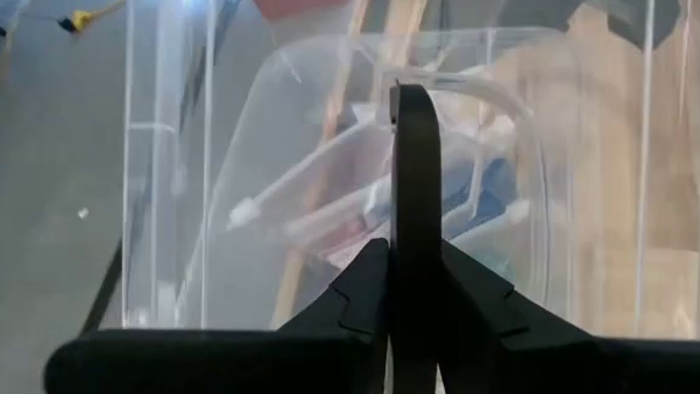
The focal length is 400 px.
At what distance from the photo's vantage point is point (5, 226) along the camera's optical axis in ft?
5.434

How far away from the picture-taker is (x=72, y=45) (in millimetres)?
2170

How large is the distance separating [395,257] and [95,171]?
190.3 centimetres

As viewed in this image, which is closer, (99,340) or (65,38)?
(99,340)

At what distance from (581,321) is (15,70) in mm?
2899

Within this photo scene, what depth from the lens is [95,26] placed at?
7.199 feet

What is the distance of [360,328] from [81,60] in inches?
101.43

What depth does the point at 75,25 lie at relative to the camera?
7.514 ft

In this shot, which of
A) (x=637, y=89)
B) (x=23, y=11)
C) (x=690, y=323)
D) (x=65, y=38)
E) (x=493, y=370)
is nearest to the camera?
(x=493, y=370)

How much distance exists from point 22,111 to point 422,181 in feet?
8.443

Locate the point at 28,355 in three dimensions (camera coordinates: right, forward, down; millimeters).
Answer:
(-1077, 1353, 531)

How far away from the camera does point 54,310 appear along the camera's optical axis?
1402 mm

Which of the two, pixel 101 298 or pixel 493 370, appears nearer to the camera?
pixel 493 370

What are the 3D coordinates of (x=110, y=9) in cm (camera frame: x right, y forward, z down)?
(-133.1, 220.2, -104.4)

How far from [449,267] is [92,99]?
2260 mm

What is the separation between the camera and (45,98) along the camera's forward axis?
2010 mm

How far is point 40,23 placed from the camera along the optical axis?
2368mm

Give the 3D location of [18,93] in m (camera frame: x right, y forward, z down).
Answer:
(-1.729, 2.092, -0.542)

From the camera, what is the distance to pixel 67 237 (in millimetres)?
1534

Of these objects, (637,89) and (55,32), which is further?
(55,32)

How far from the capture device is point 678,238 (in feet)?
0.888

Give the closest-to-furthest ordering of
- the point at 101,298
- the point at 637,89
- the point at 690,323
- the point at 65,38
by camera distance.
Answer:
the point at 690,323 → the point at 637,89 → the point at 101,298 → the point at 65,38

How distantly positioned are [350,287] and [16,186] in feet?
7.296
